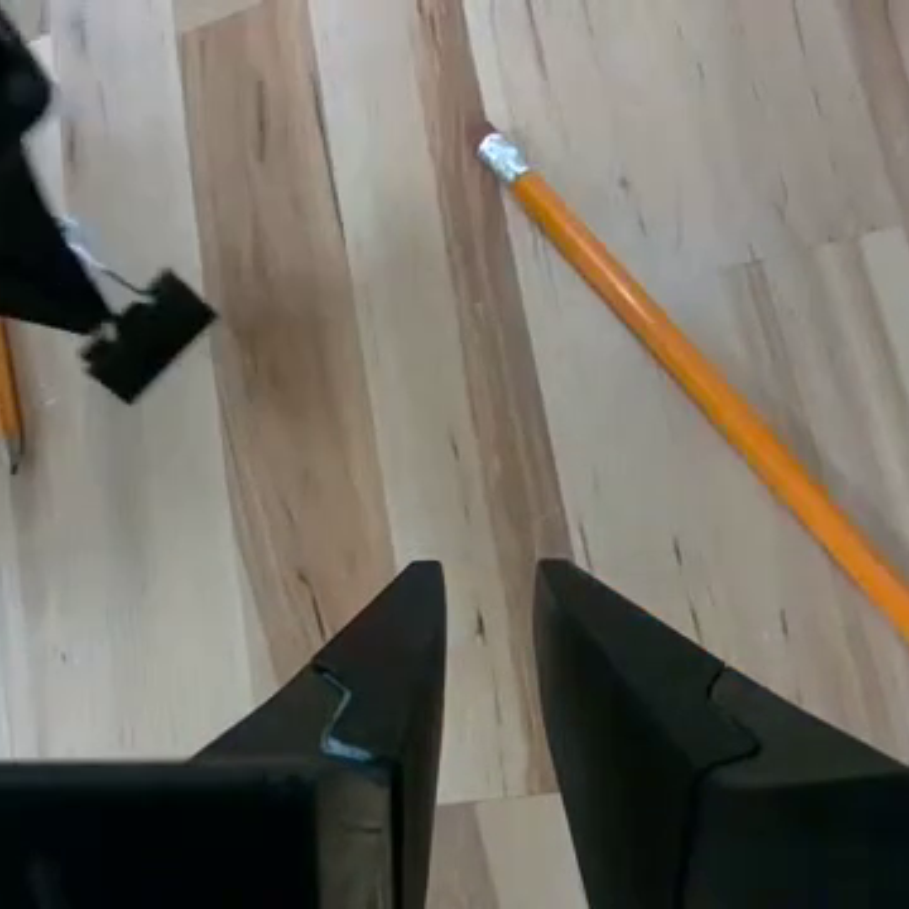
does the tool need to go right to center on the loose orange pencil located at <756, 443>
(Y/N)
Answer: Y
How far forward, along the gripper's axis, is the loose orange pencil located at <756, 443> from the tips of the jaws? Round it. Reply in plain English.
Answer: I'd say 3 inches.
